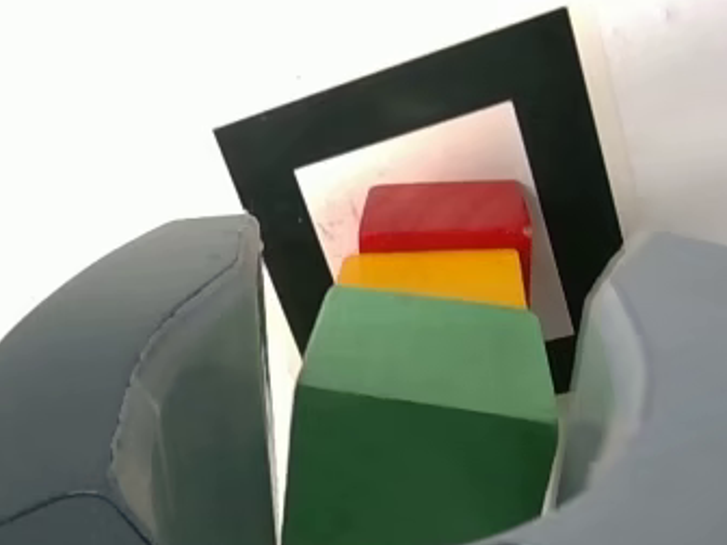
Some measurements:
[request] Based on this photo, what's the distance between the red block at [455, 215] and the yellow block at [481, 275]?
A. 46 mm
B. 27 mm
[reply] B
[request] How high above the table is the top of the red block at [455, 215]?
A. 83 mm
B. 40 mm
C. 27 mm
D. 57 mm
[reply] B
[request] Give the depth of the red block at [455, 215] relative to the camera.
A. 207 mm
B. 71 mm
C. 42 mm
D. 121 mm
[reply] A
